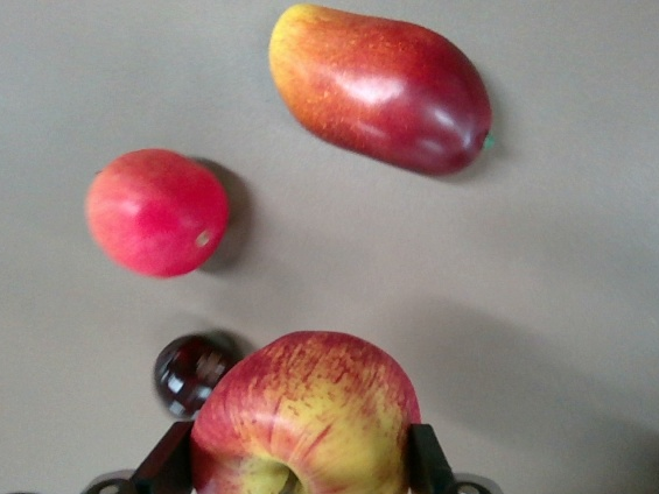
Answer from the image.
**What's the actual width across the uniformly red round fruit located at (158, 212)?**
Approx. 7.7 centimeters

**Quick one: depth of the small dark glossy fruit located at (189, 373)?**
Approx. 28.4 centimeters

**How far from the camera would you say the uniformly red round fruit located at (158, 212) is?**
Approx. 24.2 centimeters

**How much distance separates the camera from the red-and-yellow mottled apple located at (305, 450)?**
Approx. 12.1 centimeters

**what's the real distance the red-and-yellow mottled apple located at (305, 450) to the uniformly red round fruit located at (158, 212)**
Approx. 17.0 centimeters

